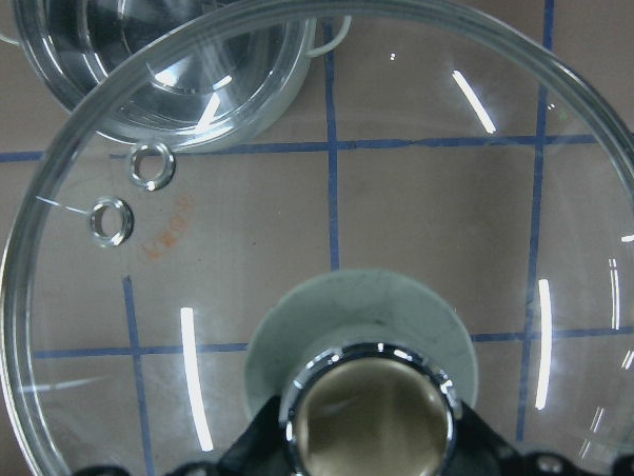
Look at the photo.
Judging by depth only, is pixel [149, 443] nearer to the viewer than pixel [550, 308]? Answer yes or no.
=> yes
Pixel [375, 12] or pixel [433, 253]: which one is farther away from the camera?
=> pixel [433, 253]
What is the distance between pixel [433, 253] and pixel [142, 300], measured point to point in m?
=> 0.338
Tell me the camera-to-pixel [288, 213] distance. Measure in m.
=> 0.562
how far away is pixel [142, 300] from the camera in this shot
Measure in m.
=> 0.556
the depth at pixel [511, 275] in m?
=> 0.579
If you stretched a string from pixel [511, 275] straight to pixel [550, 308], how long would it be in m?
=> 0.065
